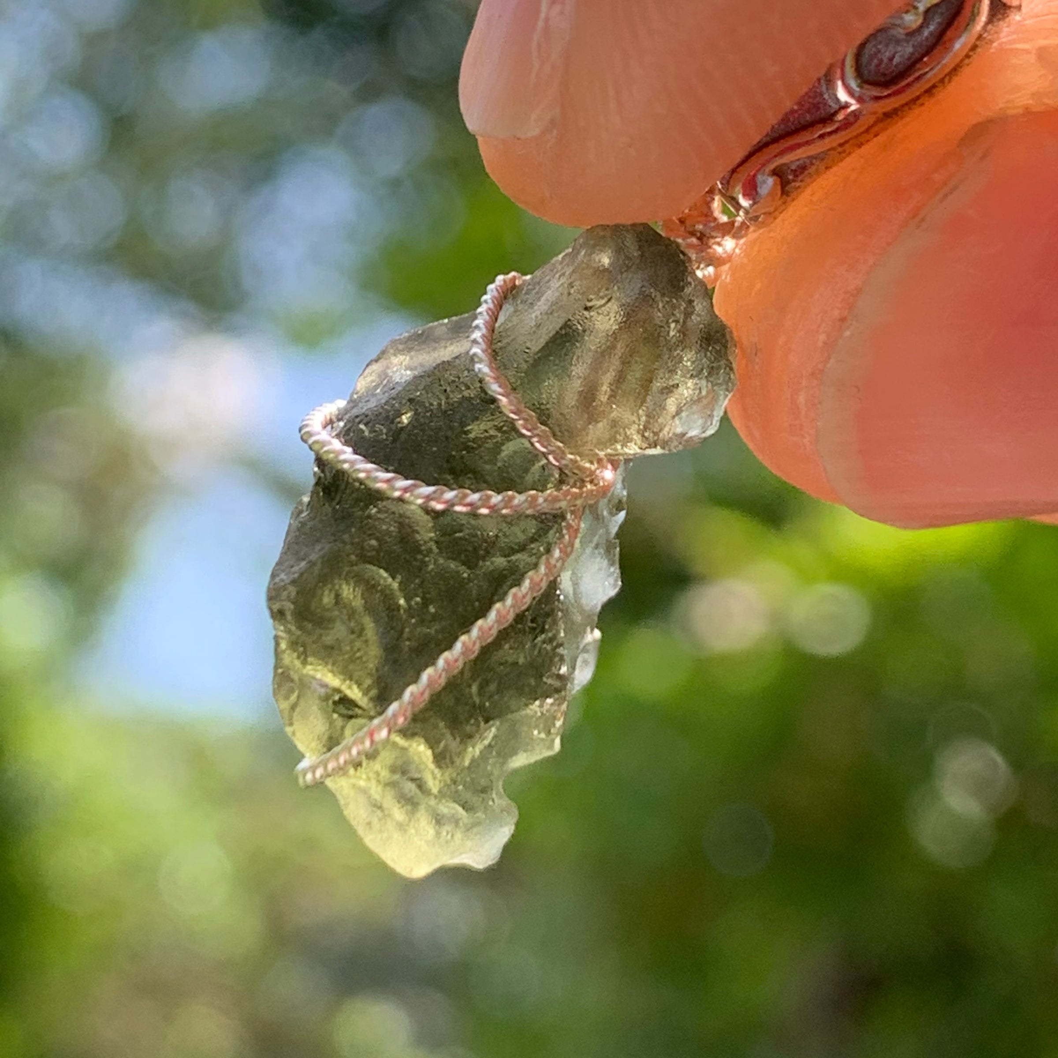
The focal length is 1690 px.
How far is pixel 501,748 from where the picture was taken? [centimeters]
The camera is 5.9 centimeters from pixel 501,748.
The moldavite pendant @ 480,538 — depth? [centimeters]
5.7 centimeters from the camera.
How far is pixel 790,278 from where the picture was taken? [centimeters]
5.8 centimeters or so.
